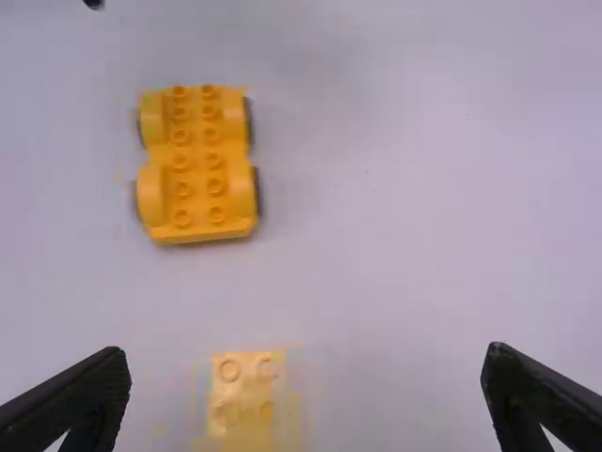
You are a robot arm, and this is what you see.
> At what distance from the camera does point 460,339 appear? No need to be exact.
That's 19cm.
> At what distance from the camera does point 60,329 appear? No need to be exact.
That's 17cm.
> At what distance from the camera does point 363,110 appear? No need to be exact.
That's 25cm.
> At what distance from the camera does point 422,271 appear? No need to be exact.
That's 20cm.
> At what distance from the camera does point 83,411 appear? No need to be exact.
That's 8cm.
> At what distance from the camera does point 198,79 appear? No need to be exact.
That's 25cm.
